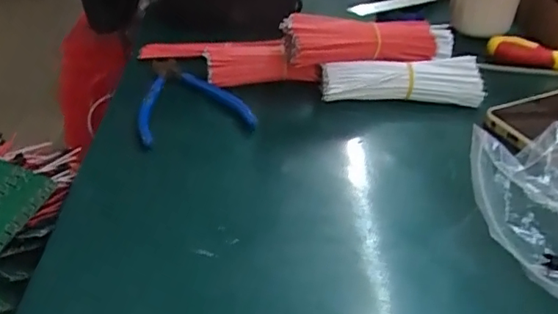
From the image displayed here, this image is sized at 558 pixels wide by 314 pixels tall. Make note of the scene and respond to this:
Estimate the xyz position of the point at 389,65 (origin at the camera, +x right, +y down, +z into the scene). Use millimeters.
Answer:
(102, -85, 501)

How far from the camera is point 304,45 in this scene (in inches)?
19.08

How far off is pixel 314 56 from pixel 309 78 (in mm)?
42

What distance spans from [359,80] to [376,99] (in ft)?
0.088

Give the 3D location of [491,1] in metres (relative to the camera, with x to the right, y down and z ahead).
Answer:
(0.210, -0.154, 0.535)

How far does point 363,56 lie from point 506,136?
0.476 ft

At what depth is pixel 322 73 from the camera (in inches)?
19.86

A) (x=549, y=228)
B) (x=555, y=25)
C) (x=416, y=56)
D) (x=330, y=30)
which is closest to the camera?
(x=549, y=228)

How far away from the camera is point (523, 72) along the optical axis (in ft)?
1.905

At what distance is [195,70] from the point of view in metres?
0.543

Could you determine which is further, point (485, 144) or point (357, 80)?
point (357, 80)

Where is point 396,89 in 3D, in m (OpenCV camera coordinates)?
(0.106, -0.061, 0.487)

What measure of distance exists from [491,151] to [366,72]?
15.4cm

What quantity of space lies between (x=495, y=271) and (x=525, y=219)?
0.189ft

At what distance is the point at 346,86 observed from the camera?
49.3 cm

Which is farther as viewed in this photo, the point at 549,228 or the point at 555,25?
the point at 555,25

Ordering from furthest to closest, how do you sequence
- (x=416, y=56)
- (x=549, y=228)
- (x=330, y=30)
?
1. (x=416, y=56)
2. (x=330, y=30)
3. (x=549, y=228)

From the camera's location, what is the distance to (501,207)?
0.375 metres

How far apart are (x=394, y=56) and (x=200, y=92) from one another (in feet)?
0.639

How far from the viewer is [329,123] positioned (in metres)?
0.505

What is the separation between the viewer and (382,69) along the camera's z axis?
493mm

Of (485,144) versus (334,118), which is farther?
(334,118)

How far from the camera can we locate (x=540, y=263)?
336 mm
